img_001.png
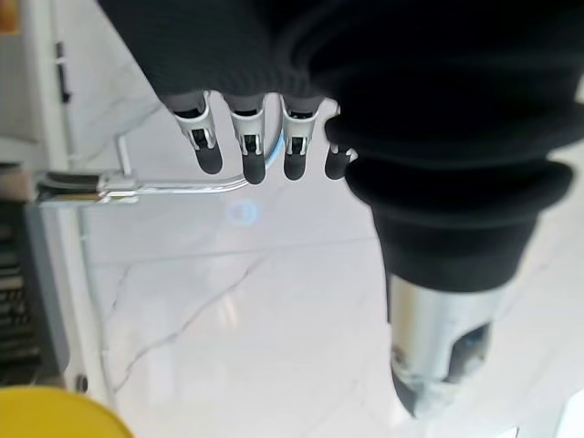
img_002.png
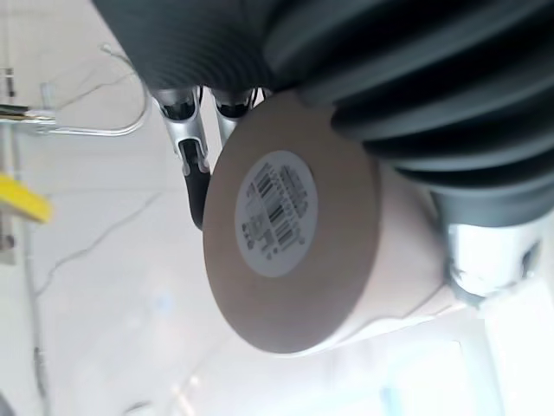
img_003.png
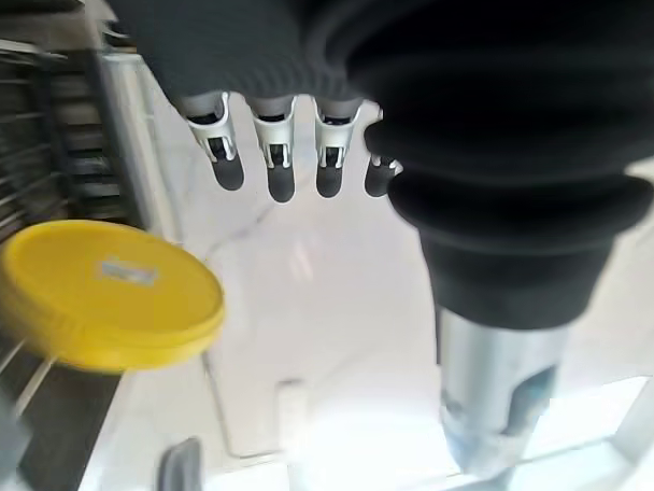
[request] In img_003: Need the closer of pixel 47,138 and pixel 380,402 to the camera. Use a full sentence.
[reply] Between pixel 47,138 and pixel 380,402, the one closer to the camera is pixel 47,138.
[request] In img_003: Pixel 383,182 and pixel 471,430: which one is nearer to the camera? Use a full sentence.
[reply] Of the two, pixel 383,182 and pixel 471,430, the one nearest the camera is pixel 471,430.
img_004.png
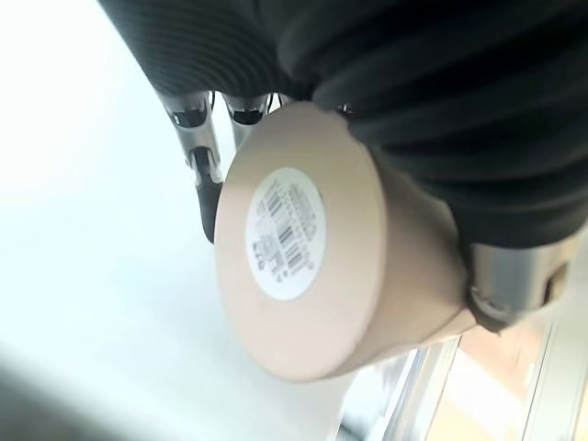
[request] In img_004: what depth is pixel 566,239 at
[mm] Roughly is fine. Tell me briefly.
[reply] The camera sees pixel 566,239 at a depth of 58 mm.
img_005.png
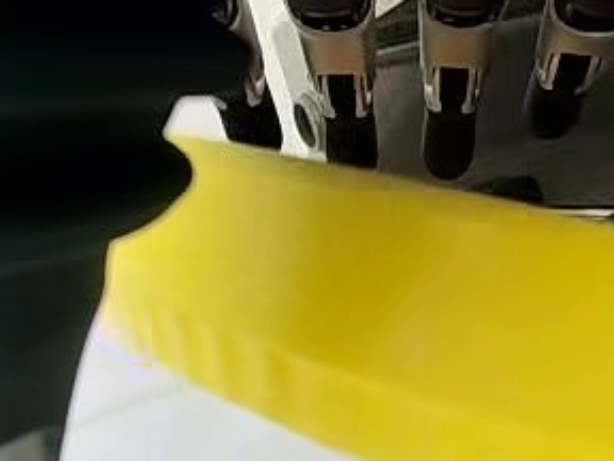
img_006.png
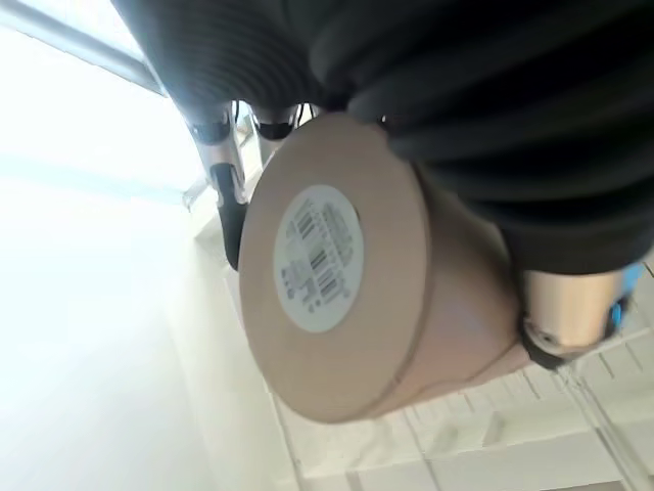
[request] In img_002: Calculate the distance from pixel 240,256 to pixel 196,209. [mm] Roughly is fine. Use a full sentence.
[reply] The segment joining pixel 240,256 and pixel 196,209 has a length of 51 mm.
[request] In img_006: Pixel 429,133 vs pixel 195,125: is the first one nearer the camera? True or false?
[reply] True
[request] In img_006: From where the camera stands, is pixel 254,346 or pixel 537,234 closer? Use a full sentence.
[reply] Measured from the camera, the closer of pixel 254,346 and pixel 537,234 is pixel 537,234.
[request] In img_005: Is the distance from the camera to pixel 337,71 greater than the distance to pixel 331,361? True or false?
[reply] True
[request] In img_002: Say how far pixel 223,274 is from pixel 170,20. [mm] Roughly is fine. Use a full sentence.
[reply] Measured in 3D, the distance from pixel 223,274 to pixel 170,20 is 79 mm.
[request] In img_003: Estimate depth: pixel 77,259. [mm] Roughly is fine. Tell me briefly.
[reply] The distance between the lens and pixel 77,259 is 278 mm.
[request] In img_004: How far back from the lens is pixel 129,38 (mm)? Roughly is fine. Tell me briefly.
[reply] The image puts pixel 129,38 at a depth of 69 mm.
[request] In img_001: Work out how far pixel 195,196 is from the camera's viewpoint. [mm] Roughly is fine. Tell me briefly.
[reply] Pixel 195,196 is at a depth of 492 mm.
